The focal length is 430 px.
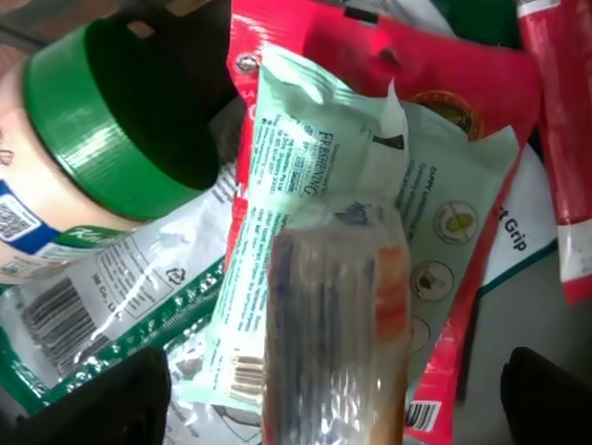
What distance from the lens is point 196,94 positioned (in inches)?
7.12

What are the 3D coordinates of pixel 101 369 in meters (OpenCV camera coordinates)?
(-0.089, 0.067, 0.202)

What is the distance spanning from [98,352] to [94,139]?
0.116m

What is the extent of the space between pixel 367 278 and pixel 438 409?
0.366 ft

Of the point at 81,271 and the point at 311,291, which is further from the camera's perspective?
the point at 81,271

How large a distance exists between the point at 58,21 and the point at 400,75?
112 millimetres

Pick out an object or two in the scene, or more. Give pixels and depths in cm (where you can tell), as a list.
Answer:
- pale green packet (316,181): 12.5 cm
- red packet (467,89): 14.7 cm
- narrow red stick (578,128): 15.2 cm
- green-and-white packet (81,318): 19.9 cm
- jar (3,181): 13.2 cm
- clear-wrapped roll (336,325)

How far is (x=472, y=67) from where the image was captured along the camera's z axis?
148 millimetres

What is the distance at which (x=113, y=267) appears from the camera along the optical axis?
195 mm

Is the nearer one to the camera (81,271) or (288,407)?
(288,407)

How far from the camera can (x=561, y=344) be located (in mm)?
176

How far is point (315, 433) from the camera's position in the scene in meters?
0.082

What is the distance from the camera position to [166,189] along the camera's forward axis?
0.458ft

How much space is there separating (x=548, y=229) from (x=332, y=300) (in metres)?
0.131

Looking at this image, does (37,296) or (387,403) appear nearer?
(387,403)

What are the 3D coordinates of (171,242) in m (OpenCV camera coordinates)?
(-0.053, 0.009, 0.187)

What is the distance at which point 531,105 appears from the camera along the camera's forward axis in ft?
0.487

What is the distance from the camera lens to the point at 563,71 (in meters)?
0.150
